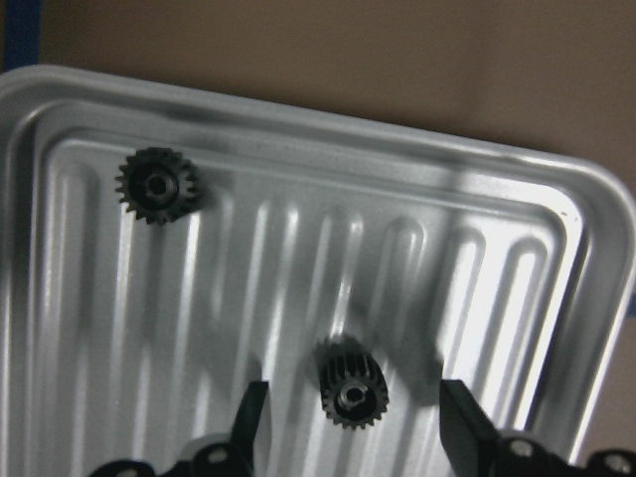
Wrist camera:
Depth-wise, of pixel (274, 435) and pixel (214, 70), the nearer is pixel (214, 70).
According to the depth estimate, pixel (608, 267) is six inches from the camera.
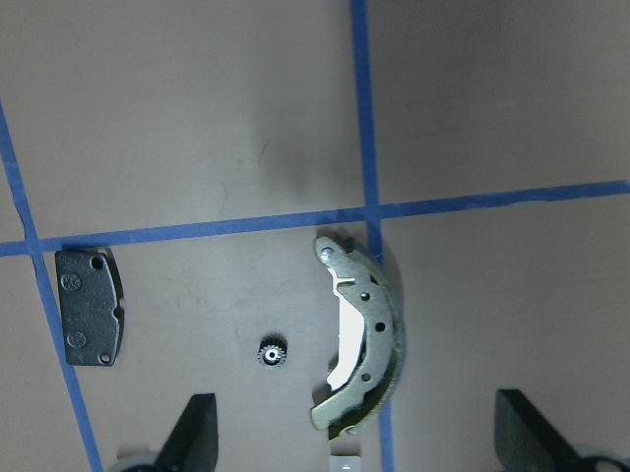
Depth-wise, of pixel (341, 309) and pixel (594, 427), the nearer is pixel (341, 309).
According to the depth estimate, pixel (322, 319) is thirteen inches from the camera.
